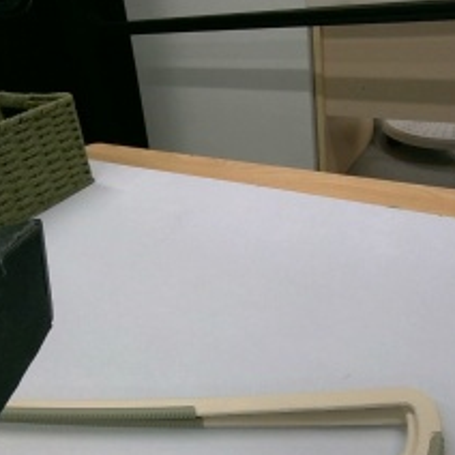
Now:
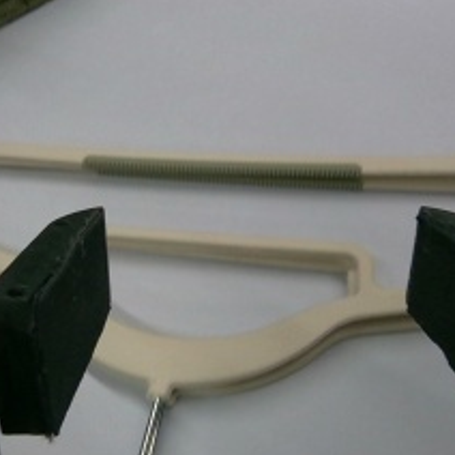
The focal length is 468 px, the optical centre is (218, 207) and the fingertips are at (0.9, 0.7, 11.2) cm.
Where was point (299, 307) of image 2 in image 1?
out of view
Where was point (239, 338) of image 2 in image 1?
out of view
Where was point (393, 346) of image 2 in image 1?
out of view
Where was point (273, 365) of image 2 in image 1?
out of view
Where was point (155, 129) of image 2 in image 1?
[46, 371]
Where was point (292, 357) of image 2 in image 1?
out of view
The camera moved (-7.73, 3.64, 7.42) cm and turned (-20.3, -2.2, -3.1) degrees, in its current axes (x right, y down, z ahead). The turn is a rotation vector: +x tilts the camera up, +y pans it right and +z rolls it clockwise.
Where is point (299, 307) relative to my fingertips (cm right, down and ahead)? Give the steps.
Same point in image 1: out of view, so can't triangulate
Depth by eye ~ 20.0 cm
Right of the camera = (x - centre x) * depth / focal length = (299 - 218) * 20.0 / 468 = 3.5 cm
Down from the camera = (y - centre y) * depth / focal length = (307 - 207) * 20.0 / 468 = 4.3 cm
From the fingertips = (right, down, depth) - fingertips = (3.5, 4.3, 20.0) - (0.9, 0.7, 11.2) = (2.6, 3.6, 8.8) cm
Would the fingertips close on that exact spot? no
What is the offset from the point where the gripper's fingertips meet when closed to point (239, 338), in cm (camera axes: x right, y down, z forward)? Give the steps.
Same point in image 1: out of view, so can't triangulate
Depth by eye ~ 19.2 cm
Right of the camera = (x - centre x) * depth / focal length = (239 - 218) * 19.2 / 468 = 0.9 cm
Down from the camera = (y - centre y) * depth / focal length = (338 - 207) * 19.2 / 468 = 5.4 cm
From the fingertips = (right, down, depth) - fingertips = (0.9, 5.4, 19.2) - (0.9, 0.7, 11.2) = (0.0, 4.7, 8.0) cm
Would the fingertips close on that exact spot? no
